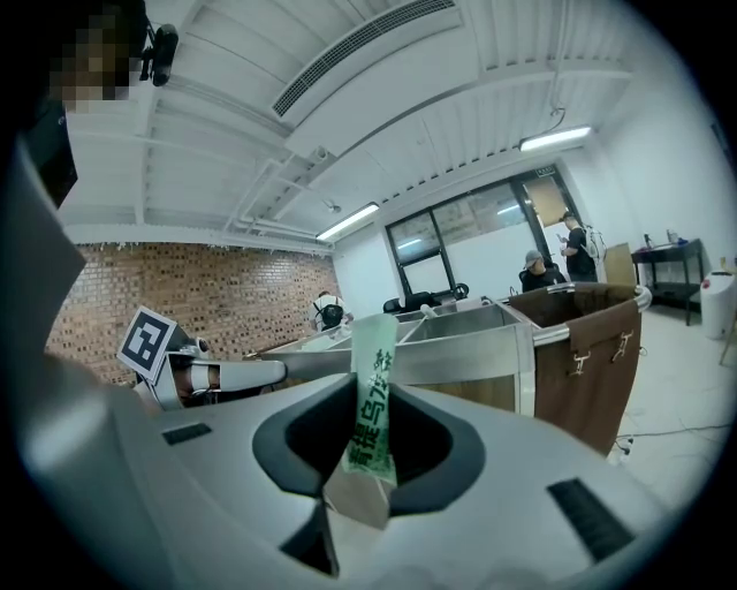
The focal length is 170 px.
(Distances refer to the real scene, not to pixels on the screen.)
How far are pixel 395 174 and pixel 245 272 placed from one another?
2606mm

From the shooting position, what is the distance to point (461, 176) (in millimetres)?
2209

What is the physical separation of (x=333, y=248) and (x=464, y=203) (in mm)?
2756

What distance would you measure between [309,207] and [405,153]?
1.584 m

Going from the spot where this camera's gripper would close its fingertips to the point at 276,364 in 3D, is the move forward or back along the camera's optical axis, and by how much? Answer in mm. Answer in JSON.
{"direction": "forward", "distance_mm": 74}

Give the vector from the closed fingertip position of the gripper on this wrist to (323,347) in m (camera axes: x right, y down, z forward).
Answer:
(-0.140, 0.119, 0.412)

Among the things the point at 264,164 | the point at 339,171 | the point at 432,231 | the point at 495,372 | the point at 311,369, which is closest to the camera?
the point at 495,372

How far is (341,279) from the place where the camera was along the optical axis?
374.4cm

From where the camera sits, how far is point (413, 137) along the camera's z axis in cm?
157.5

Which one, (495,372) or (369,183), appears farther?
(369,183)

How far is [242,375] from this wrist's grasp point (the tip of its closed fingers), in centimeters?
13.9

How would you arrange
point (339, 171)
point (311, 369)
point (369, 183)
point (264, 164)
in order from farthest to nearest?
point (369, 183)
point (339, 171)
point (264, 164)
point (311, 369)

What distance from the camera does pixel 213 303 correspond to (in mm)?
1757

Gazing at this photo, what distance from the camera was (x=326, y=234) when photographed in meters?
2.624

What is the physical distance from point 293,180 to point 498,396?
99.41 inches

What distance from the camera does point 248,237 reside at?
2224mm

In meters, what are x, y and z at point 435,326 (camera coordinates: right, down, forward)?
(0.184, 0.095, 0.461)

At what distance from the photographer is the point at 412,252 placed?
10.352 feet

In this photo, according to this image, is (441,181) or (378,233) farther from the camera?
(378,233)

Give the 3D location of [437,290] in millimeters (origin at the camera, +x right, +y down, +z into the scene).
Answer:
(1210, -30, 2998)

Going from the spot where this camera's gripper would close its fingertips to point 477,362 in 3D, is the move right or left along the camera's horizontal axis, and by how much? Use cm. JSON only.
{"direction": "right", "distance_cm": 17.4}

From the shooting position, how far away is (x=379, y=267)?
323.1 centimetres

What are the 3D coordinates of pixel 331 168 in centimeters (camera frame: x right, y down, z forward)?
(-42.2, -134.9, 162.7)

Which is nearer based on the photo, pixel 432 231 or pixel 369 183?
pixel 369 183

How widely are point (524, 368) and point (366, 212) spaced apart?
2.474m

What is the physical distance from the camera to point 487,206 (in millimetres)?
2335

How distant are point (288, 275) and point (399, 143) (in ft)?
8.364
